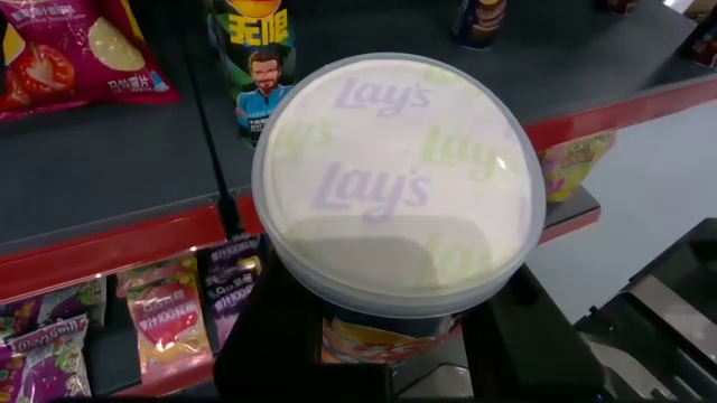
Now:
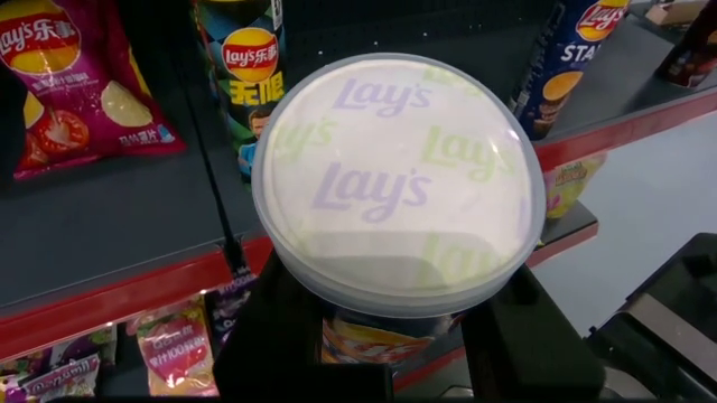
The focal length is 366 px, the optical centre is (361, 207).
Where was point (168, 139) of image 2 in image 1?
[161, 87]
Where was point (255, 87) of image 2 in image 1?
[257, 25]
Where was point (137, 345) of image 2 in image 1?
[127, 307]
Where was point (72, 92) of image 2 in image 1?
[56, 26]
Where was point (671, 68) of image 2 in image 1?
[695, 45]
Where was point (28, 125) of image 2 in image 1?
[8, 62]
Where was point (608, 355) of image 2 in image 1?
[608, 334]
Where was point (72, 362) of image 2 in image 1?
[59, 321]
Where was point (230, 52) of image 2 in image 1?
out of view
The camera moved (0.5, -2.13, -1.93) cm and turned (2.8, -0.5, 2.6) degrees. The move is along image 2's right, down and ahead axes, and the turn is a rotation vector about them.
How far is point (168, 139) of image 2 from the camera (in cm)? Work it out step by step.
Match in image 1: (161, 87)
Lens distortion: small
With the camera's turn undone = (161, 87) rotated by (-2.8, 0.5, -2.6) degrees = (163, 116)
Parallax in y = 116 − 139 = -23 px
Pixels from centre = 116 − 207 = -91 px
Depth = (focal length × move down − pixels from centre × move ahead) / parallax = (366 × (-2.13) − (-91) × (-1.93)) / (-23) = (-779.58 − 175.63) / (-23) = -955.21 / (-23) = 41.5 cm
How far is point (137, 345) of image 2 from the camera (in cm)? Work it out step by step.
Match in image 1: (127, 307)
Lens distortion: small
With the camera's turn undone = (127, 307) rotated by (-2.8, 0.5, -2.6) degrees = (133, 337)
Parallax in y = 337 − 345 = -8 px, too small to triangulate
Estimated depth ≈ 65.9 cm
